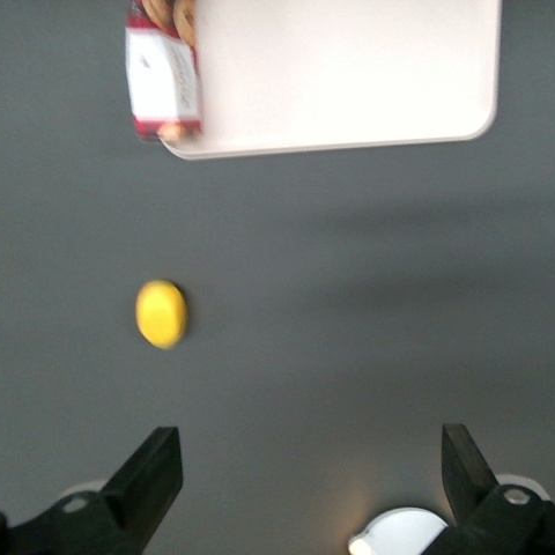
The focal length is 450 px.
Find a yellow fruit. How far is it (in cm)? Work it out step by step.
Location: (161, 315)
Edges: (161, 280), (161, 348)
Span in pixels = 348 − 280 = 68 px
True span ≈ 8.7 cm
Distance from the camera = focal length × true span ÷ span in pixels = 450 × 8.7 ÷ 68 = 57.6 cm
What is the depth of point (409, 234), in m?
0.54
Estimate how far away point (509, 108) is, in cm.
49.4
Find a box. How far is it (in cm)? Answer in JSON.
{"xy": [163, 78], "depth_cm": 44.5}
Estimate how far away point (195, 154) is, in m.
0.52
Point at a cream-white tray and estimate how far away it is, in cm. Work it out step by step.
Location: (350, 68)
Edges: (201, 79), (497, 79)
Span in pixels = 497 − 201 = 296 px
True span ≈ 32.5 cm
Distance from the camera = focal length × true span ÷ span in pixels = 450 × 32.5 ÷ 296 = 49.4 cm
